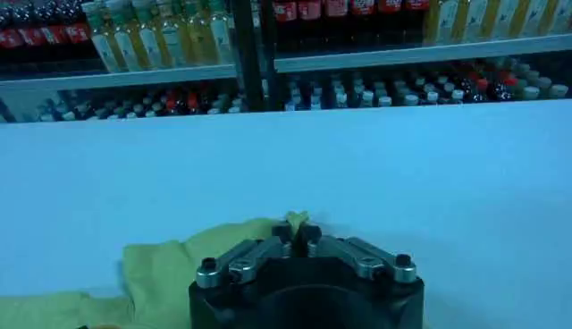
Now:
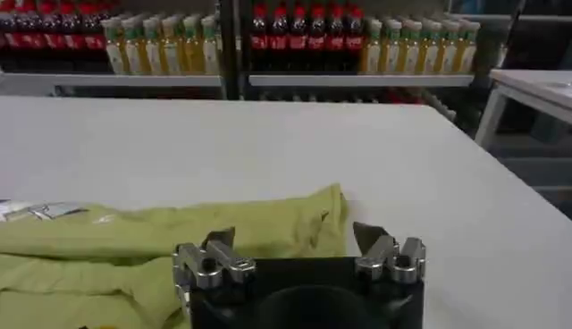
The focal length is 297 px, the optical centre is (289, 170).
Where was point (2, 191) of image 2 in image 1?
out of view
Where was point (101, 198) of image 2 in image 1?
out of view
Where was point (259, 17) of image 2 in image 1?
out of view
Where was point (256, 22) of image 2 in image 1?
out of view
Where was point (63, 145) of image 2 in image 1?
out of view
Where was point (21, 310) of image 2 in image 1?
out of view
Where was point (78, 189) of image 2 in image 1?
out of view
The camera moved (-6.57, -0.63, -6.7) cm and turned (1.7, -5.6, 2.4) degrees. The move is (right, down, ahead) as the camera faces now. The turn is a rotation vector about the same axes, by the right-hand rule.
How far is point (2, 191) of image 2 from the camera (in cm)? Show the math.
Same point in image 1: out of view, so can't triangulate
Depth by eye ≈ 36.7 cm
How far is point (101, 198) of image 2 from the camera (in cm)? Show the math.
Same point in image 1: out of view, so can't triangulate
Depth by eye ≈ 36.0 cm
